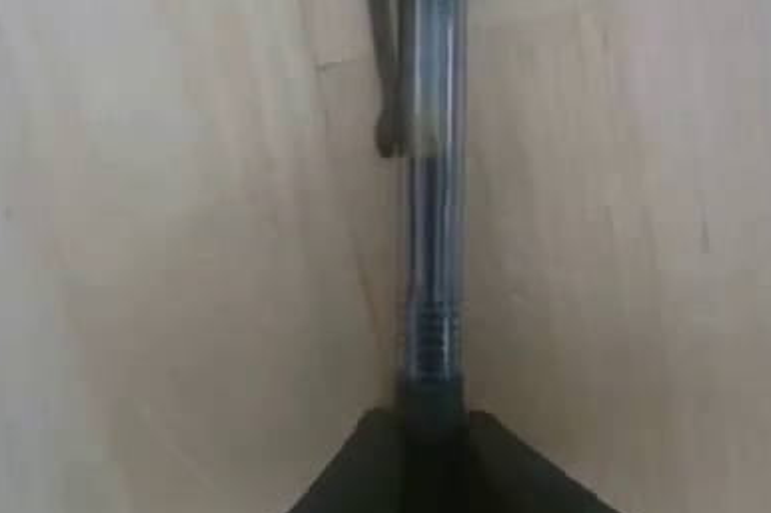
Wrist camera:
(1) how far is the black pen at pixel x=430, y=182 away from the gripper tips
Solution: About 4.8 cm
